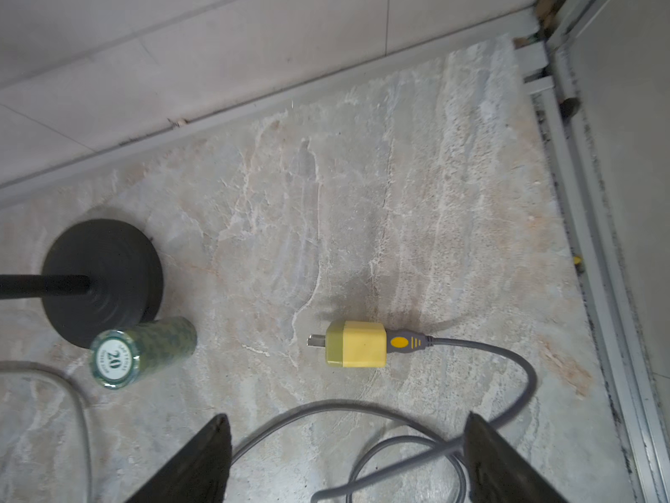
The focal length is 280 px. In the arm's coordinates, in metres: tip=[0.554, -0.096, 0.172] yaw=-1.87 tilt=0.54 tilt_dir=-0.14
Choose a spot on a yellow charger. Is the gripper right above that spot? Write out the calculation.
Yellow charger: at (357, 344)
Going straight down, the gripper lands at: (358, 350)
Error right in the image ≈ 0.000 m
Error up in the image ≈ 0.004 m
Image right, in the arm's axes = (cos(yaw), sin(yaw)) = (cos(-1.87), sin(-1.87)) = (-0.295, -0.956)
Image up, in the arm's axes = (-sin(yaw), cos(yaw)) = (0.956, -0.295)
Move = error right × image right + error up × image up = 0.000 × (-0.295, -0.956) + 0.004 × (0.956, -0.295) = (0.004, -0.001) m
Goal = tip + move = (0.554, -0.096) + (0.004, -0.001) = (0.558, -0.097) m
Length of the move = √(0.004² + (-0.001)²) = 0.004 m
Lined up (within 0.02 m)? 0.004 < 0.02, so yes
